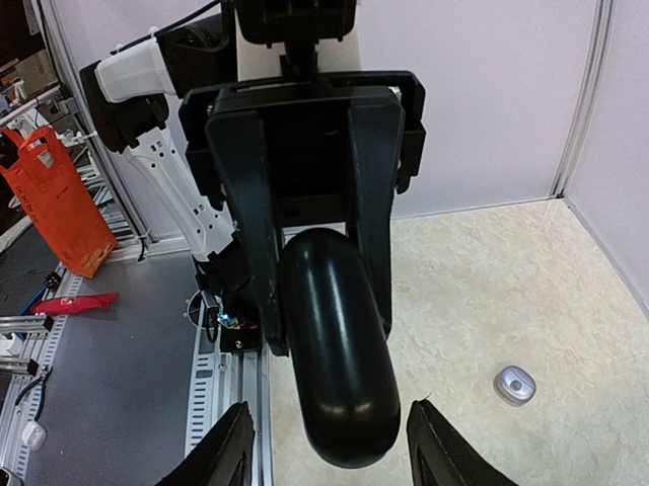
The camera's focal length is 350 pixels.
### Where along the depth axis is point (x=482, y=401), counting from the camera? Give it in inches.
Point (x=482, y=401) is at a depth of 16.7 in.

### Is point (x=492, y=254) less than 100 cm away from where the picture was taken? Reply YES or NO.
YES

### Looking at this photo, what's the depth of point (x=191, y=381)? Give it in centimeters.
The z-distance from the camera to point (x=191, y=381) is 48.8 cm.

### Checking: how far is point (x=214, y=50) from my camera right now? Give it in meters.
In camera coordinates, point (x=214, y=50) has a depth of 0.190 m.

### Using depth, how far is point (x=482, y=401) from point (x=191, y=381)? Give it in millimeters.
Point (x=482, y=401) and point (x=191, y=381) are 440 mm apart.

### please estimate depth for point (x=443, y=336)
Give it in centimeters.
The distance from the camera to point (x=443, y=336) is 50.9 cm.

